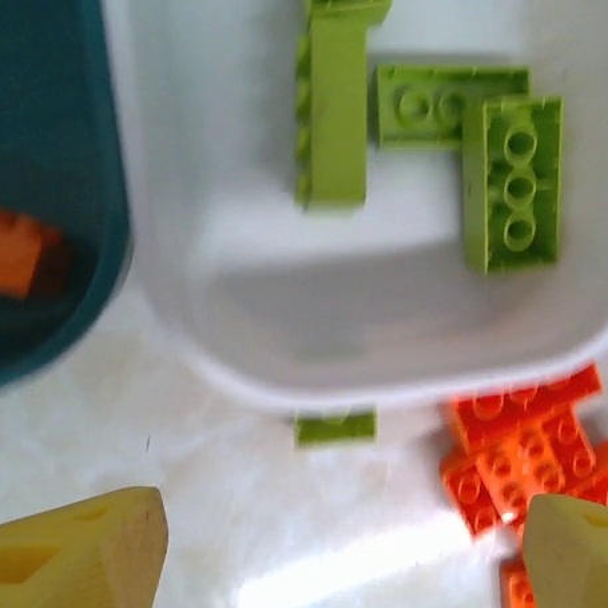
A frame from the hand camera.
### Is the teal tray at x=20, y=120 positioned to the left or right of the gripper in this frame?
left

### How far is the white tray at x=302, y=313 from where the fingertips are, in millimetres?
around 129 millimetres

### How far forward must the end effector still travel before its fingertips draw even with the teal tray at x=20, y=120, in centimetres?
around 13.7 centimetres

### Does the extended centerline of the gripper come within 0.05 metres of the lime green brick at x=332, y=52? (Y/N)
N

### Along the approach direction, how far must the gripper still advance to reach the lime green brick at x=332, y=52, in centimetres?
around 13.2 centimetres

